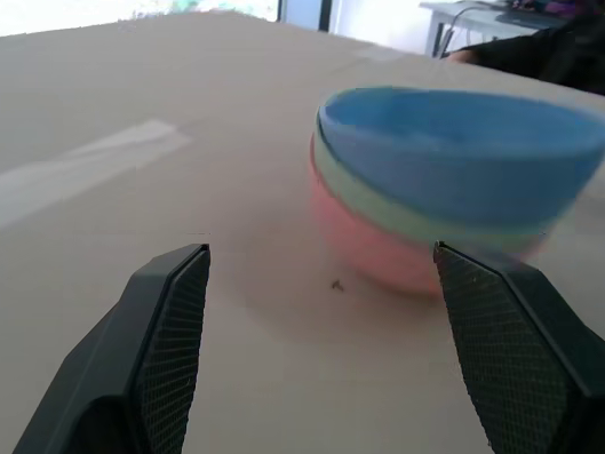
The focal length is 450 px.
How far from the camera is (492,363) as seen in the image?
0.078 metres

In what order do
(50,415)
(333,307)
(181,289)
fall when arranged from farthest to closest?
(333,307)
(181,289)
(50,415)

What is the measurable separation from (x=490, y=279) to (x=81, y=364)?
0.219ft

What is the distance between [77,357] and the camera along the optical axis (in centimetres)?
6.3

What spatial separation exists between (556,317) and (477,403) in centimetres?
2.4

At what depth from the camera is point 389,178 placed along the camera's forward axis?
18.9 centimetres

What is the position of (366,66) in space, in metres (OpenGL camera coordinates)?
(0.091, 0.229, -0.641)

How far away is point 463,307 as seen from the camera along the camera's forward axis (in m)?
0.090

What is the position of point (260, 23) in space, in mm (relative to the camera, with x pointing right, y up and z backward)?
(-81, 392, -852)

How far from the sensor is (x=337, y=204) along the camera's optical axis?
0.700 feet

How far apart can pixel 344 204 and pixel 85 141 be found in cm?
25.8

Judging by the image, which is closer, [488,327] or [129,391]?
[129,391]

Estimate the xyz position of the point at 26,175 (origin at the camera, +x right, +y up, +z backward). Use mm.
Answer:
(-197, 37, -311)

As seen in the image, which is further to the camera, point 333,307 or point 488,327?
point 333,307

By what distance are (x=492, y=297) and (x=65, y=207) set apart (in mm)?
281

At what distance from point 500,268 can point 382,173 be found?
0.114 meters

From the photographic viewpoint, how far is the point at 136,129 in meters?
0.389

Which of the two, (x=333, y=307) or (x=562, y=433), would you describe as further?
(x=333, y=307)

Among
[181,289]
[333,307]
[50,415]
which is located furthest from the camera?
[333,307]

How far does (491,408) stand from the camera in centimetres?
7.8

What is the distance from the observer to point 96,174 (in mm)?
323

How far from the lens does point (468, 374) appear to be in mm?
88

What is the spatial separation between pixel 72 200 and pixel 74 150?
0.075 m
